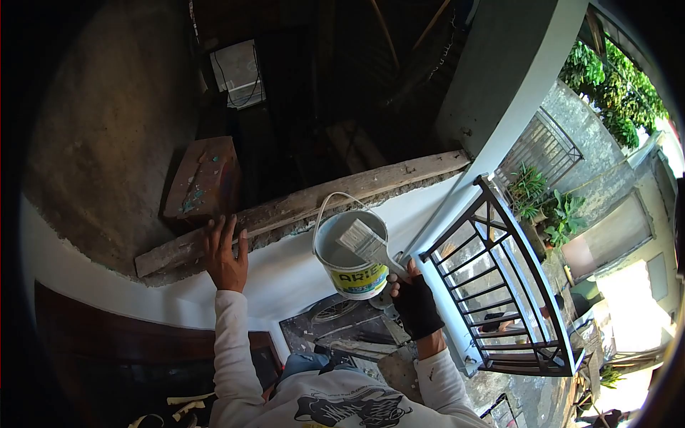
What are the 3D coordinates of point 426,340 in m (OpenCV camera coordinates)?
(0.152, 0.249, 0.414)

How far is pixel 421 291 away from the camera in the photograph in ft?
1.45

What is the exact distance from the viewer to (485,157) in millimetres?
660

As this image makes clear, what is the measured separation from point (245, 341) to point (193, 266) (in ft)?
0.85

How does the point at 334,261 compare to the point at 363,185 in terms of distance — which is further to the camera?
the point at 334,261

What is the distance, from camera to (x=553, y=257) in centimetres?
269.5

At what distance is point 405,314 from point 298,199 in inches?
14.23

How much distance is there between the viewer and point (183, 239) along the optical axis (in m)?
0.41

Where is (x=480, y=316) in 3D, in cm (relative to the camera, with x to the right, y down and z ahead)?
(148.5, 108.6, 215.8)

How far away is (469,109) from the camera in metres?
0.56

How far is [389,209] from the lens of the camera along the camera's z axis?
68.9 cm

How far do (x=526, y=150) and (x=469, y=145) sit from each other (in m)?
3.52

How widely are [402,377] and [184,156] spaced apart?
3.490 feet

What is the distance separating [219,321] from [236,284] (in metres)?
0.09

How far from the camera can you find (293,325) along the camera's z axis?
2009 mm

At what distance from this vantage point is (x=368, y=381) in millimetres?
373

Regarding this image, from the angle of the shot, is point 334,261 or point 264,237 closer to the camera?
point 264,237

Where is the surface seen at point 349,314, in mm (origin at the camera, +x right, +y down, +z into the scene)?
(-65, 884, 2085)

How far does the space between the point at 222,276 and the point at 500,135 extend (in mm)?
856

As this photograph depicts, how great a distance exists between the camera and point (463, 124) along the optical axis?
61.5 cm
